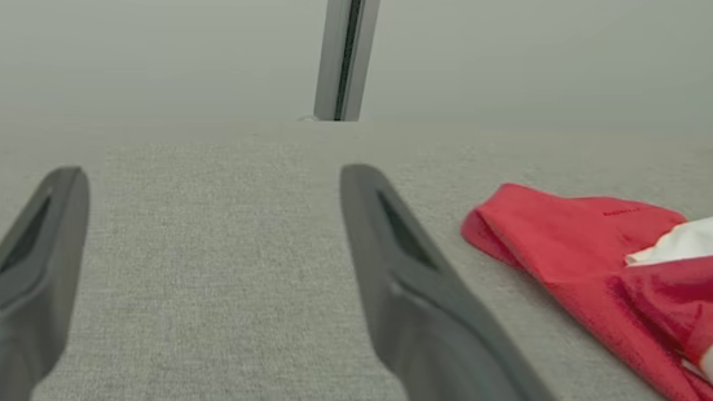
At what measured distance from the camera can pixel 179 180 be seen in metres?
0.402

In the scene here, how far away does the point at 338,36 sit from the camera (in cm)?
83.4

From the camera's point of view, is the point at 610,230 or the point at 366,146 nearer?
the point at 610,230

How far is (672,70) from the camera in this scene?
0.939 m

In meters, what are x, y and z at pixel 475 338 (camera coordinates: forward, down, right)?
(0.077, 0.015, 0.013)

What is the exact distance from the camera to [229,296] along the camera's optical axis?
30.8 centimetres

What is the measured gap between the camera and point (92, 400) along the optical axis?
24.4 cm

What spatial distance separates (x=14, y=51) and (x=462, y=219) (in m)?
0.622

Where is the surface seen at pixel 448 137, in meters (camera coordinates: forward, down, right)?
(0.536, -0.052, 0.072)

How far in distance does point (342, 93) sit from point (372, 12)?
12.4 cm

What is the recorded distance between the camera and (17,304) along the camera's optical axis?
7.3 cm

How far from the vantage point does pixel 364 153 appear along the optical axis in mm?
480

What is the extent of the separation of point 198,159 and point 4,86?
19.06 inches

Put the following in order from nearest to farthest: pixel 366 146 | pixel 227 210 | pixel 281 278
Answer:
1. pixel 281 278
2. pixel 227 210
3. pixel 366 146

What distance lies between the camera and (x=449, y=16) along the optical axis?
0.836 meters

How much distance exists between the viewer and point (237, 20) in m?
0.785

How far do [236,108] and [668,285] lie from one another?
62.7cm

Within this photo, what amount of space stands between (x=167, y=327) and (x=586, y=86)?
0.784 metres

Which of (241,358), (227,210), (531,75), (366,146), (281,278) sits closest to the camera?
(241,358)

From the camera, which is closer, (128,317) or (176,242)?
(128,317)

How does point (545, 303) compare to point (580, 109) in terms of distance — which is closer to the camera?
point (545, 303)

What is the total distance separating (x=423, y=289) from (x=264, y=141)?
1.326 ft

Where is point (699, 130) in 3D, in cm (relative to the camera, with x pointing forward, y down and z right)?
(99.8, -10.4, 48.0)
